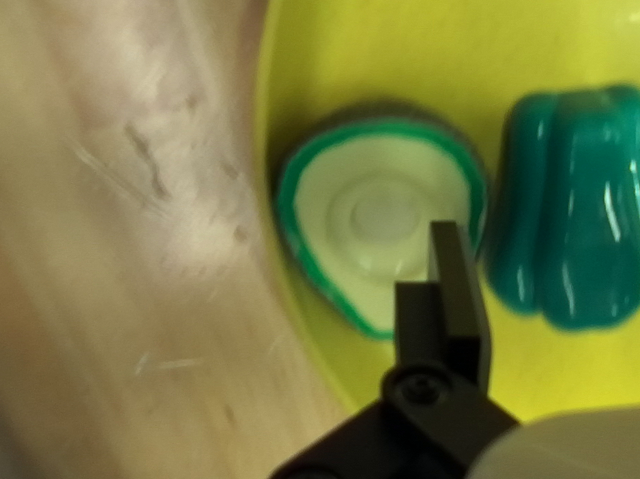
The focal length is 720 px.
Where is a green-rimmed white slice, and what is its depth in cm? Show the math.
Location: (339, 197)
Endpoints: (309, 280), (448, 129)
Span in the image = √((448 − 309)² + (280 − 129)²) = 205 px
True span ≈ 4.9 cm
Distance from the camera = focal length × true span / span in the image = 720 × 4.9 / 205 = 17.2 cm
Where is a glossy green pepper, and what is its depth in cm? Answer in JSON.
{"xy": [587, 204], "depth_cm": 16.3}
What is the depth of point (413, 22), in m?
0.17
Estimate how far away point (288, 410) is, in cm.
22.7
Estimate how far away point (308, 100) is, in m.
0.17
